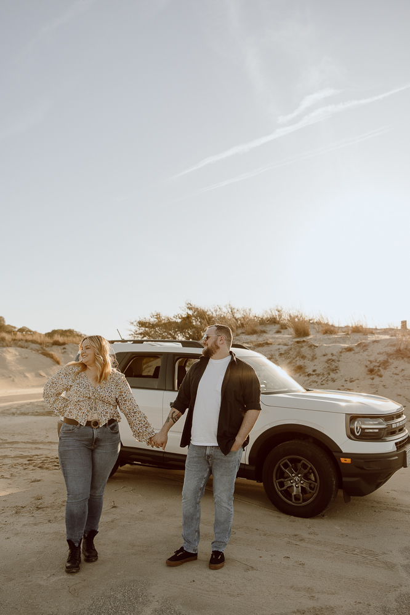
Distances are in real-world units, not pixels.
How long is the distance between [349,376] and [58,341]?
22.7 meters

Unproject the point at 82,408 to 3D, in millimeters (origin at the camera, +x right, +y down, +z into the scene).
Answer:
(-997, 826, 3926)

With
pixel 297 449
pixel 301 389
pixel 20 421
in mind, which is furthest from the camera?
pixel 20 421

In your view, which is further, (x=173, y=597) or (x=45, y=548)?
(x=45, y=548)

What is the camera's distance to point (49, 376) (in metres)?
27.9

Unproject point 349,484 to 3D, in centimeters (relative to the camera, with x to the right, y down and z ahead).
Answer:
(153, 188, 509)

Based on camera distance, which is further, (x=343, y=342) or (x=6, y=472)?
(x=343, y=342)

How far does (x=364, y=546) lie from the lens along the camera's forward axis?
4.62 meters

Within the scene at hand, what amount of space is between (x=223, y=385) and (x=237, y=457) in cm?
62

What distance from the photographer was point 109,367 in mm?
4094

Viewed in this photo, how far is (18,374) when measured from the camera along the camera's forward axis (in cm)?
2675

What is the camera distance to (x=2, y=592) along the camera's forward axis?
142 inches

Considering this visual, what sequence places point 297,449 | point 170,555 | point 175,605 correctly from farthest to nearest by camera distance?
point 297,449 → point 170,555 → point 175,605

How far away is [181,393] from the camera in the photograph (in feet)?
14.2

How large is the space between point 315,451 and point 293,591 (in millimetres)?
1747

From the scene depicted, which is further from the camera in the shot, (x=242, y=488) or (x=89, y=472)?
(x=242, y=488)

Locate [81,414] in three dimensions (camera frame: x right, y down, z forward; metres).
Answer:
(-1.00, 0.87, 3.90)

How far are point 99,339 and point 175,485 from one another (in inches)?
136

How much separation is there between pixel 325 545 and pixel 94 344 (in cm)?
293

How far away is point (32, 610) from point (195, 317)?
19.2 metres

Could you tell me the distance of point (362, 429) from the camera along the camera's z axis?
522cm

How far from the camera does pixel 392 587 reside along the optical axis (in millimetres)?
3764

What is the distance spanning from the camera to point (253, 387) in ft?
13.3
